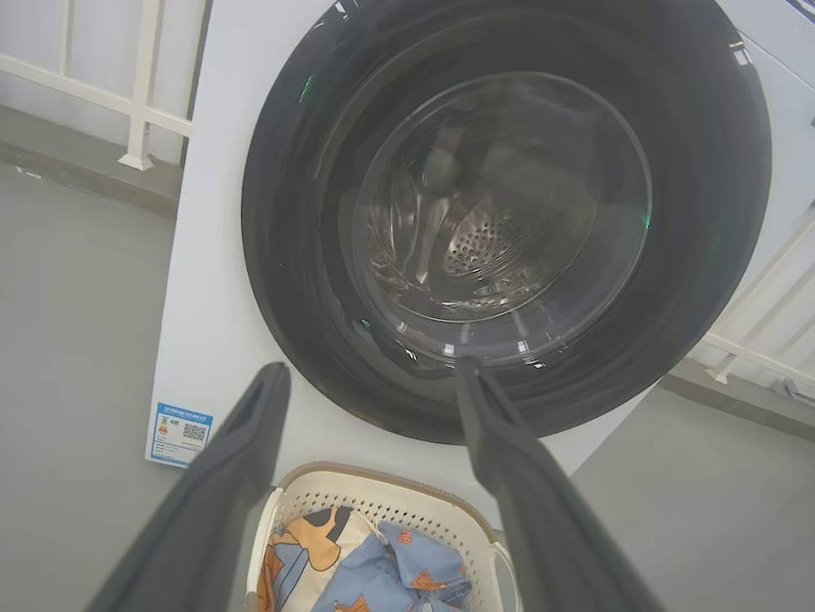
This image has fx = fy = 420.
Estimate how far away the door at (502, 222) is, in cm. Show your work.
Physical size ≈ 45.0 cm
Edge pixels: (240, 222), (761, 222)
Size in pixels = 761 - 240 = 521 px
Depth = focal length × physical size / size in pixels = 420 × 45.0 / 521 = 36.3 cm
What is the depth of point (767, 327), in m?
1.325
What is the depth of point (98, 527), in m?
0.469
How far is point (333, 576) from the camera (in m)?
0.459
